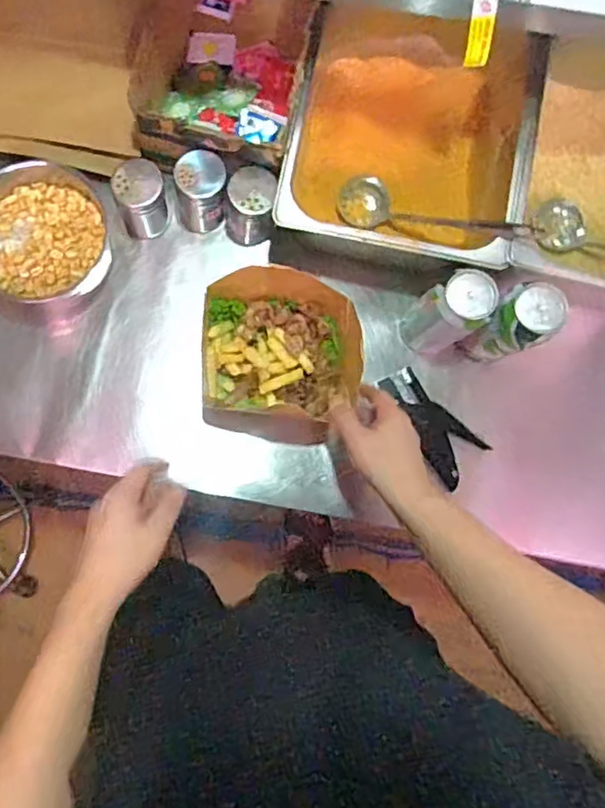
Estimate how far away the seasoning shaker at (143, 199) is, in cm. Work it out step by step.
Edges: (131, 159), (152, 239)
Real size ≈ 10.8 cm
Size in pixels = sqrt((152 - 131)^2 + (239 - 159)^2) = 83 px
Focal length ≈ 610 px
Distance from the camera = focal length * real size / size in pixels = 610 * 10.8 / 83 = 79.4 cm
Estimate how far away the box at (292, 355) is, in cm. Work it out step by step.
Edges: (282, 266), (282, 444)
Real size ≈ 22.1 cm
Size in pixels = 444 - 266 = 178 px
Distance from the camera = focal length * real size / size in pixels = 610 * 22.1 / 178 = 75.7 cm
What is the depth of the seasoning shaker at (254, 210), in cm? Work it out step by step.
Edges: (254, 164), (245, 247)
Real size ≈ 10.6 cm
Size in pixels = sqrt((254 - 245)^2 + (247 - 164)^2) = 83 px
Distance from the camera = focal length * real size / size in pixels = 610 * 10.6 / 83 = 77.9 cm
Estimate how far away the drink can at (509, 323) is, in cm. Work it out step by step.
Edges: (556, 286), (485, 362)
Real size ≈ 12.0 cm
Size in pixels = sqrt((556 - 485)^2 + (362 - 286)^2) = 104 px
Distance from the camera = focal length * real size / size in pixels = 610 * 12.0 / 104 = 70.4 cm
